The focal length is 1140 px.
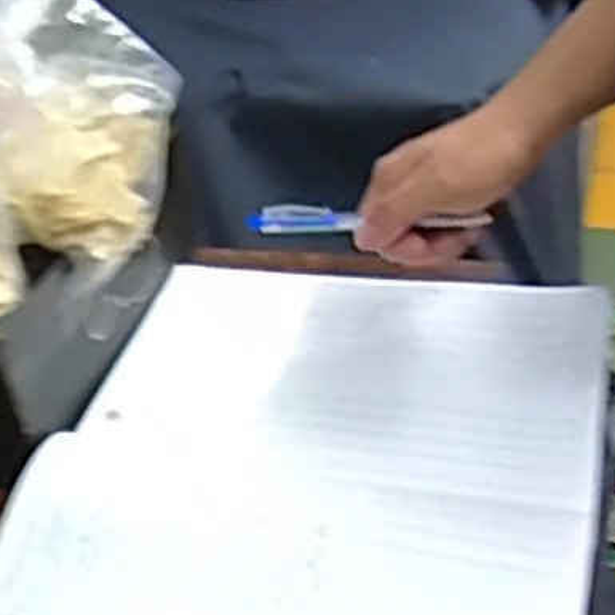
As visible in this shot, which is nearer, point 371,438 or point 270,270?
point 371,438

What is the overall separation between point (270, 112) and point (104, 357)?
1.693 ft

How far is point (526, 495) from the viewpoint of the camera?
599mm

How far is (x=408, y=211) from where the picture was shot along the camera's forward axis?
644mm

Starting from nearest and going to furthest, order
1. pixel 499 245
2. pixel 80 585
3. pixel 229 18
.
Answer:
pixel 80 585, pixel 499 245, pixel 229 18

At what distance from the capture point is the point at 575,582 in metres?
0.547

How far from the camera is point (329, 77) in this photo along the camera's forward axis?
115.1 centimetres

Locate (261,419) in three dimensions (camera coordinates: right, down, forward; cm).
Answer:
(-2.7, 6.4, 65.1)

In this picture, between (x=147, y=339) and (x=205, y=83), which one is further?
(x=205, y=83)

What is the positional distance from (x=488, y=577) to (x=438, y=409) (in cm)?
13.5

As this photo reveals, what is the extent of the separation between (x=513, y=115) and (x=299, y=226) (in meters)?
0.134

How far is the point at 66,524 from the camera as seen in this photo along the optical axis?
58.0 centimetres

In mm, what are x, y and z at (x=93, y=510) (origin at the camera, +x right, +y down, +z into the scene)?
(-111, 105, 584)

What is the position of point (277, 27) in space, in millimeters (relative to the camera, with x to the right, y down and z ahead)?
(-32, -294, 1209)

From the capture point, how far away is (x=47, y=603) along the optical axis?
1.836 feet

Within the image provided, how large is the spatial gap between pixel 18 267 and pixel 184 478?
149mm

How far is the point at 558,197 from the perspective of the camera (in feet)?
4.240

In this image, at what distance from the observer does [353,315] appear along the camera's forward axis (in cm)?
74.0

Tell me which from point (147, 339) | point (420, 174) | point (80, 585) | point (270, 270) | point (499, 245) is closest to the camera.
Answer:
point (80, 585)

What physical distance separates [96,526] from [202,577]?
0.209 feet

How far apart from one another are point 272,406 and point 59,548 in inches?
6.02

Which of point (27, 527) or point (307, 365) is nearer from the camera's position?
point (27, 527)

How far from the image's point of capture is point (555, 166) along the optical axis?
4.285 ft
